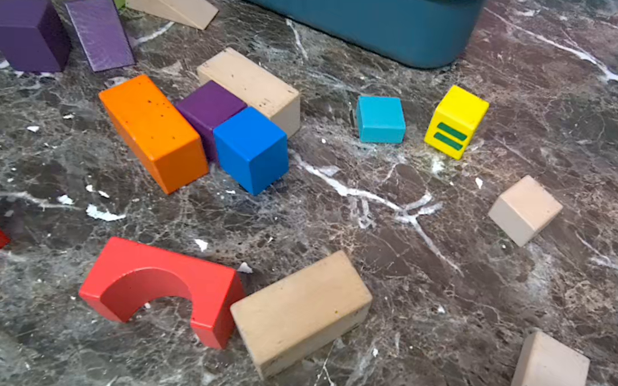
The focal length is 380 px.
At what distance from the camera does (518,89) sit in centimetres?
31.4

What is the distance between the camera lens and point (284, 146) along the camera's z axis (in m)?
0.238

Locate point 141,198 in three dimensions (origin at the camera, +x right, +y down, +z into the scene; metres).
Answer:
(-0.096, 0.006, 0.240)

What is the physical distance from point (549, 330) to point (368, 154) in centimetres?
15.3

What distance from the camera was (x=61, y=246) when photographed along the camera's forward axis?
0.723 ft

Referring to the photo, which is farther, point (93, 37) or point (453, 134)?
point (93, 37)

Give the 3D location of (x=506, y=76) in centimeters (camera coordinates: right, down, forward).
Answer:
(16.8, -9.1, 32.3)

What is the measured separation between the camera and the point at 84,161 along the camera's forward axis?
0.255 m

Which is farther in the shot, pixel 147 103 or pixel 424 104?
pixel 424 104

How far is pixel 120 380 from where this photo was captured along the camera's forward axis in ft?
0.589

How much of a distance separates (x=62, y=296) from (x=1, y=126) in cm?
12.5

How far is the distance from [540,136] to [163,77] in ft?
0.924

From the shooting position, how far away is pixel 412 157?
26.6 centimetres

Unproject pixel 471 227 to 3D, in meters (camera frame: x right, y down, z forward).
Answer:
(0.104, 0.021, 0.234)

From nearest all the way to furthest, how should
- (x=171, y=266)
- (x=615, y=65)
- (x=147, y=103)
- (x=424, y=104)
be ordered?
(x=171, y=266), (x=147, y=103), (x=424, y=104), (x=615, y=65)

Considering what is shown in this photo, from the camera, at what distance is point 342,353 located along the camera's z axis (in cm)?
18.7

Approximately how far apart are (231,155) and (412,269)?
121 millimetres

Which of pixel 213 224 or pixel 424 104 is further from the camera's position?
pixel 424 104

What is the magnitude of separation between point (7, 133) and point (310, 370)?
23.1cm

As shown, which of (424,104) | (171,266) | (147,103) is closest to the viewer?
(171,266)

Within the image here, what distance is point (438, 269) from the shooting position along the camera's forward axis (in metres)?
0.216

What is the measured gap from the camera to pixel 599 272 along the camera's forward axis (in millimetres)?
216

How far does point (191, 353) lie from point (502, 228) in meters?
0.194
